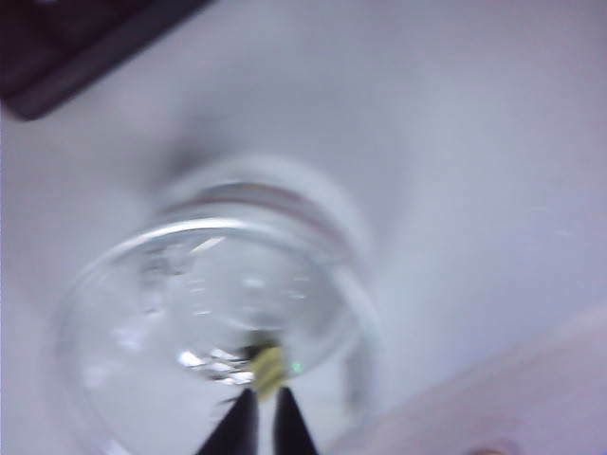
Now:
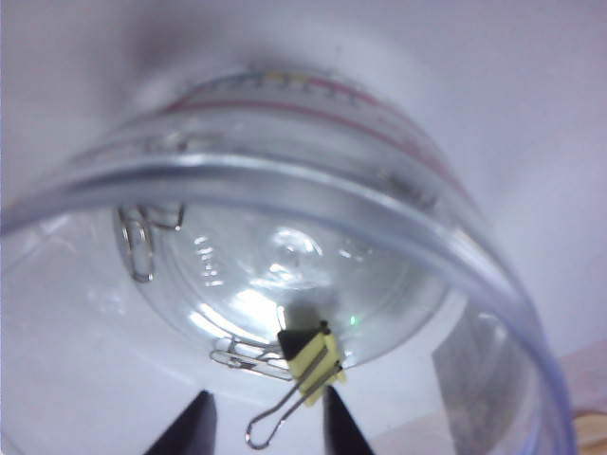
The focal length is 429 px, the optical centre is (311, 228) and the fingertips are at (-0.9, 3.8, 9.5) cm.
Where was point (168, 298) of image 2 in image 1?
[170, 332]
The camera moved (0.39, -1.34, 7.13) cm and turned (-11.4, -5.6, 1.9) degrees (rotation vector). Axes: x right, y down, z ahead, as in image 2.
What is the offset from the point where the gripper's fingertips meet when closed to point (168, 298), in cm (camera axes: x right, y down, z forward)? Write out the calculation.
Same point in image 1: (170, 332)
Lens distortion: small
Corrected for the turn = (170, 332) rotated by (11.4, 5.6, -1.9) degrees = (220, 247)
Parallax in x = 220 - 168 = 52 px
Pixels from centre = 220 - 311 = -91 px
Depth = (focal length * move right - pixels from centre * move ahead) / parallax = (429 * 0.39 - (-91) * 7.13) / 52 = (167.31 - (-648.83)) / 52 = 816.14 / 52 = 15.7 cm
Right of the camera = (x - centre x) * depth / focal length = (168 - 311) * 15.7 / 429 = -5.2 cm
Down from the camera = (y - centre y) * depth / focal length = (298 - 228) * 15.7 / 429 = 2.6 cm
From the fingertips = (right, down, depth) - fingertips = (-5.2, 2.6, 15.7) - (-0.9, 3.8, 9.5) = (-4.3, -1.2, 6.2) cm
Between the fingers? no
